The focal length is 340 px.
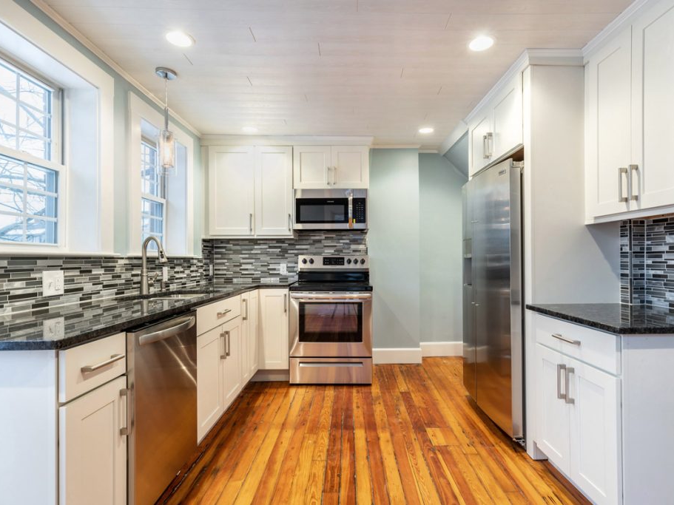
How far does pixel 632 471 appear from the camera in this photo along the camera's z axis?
1298 millimetres

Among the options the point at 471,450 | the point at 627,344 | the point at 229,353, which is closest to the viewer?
the point at 627,344

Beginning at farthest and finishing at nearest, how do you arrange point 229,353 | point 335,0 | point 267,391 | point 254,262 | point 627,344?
point 254,262 → point 267,391 → point 229,353 → point 335,0 → point 627,344

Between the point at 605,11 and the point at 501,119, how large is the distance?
2.46 ft

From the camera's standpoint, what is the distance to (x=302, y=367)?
3085 mm

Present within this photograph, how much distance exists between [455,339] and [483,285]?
5.83 feet

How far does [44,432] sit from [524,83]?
270 centimetres

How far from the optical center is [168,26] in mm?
1784

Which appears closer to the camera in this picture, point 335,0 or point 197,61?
point 335,0

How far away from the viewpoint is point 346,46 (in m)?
1.91

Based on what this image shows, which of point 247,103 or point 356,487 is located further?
point 247,103

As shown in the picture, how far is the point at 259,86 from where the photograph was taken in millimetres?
2387

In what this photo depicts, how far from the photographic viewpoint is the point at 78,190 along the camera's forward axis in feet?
6.55

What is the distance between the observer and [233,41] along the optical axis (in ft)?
6.20

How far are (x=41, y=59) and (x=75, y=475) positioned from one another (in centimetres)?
187

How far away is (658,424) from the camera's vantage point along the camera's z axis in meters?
1.30

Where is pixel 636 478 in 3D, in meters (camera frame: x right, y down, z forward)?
(1.17, 0.89, 1.29)

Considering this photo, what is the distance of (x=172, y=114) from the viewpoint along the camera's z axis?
2.88 meters

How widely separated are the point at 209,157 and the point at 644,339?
11.5 ft

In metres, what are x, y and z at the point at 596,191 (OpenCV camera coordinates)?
(1.44, -0.34, 1.84)

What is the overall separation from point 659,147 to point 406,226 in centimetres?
231

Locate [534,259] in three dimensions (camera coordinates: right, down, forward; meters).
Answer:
(1.14, 0.04, 1.92)

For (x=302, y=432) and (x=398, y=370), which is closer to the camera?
(x=302, y=432)
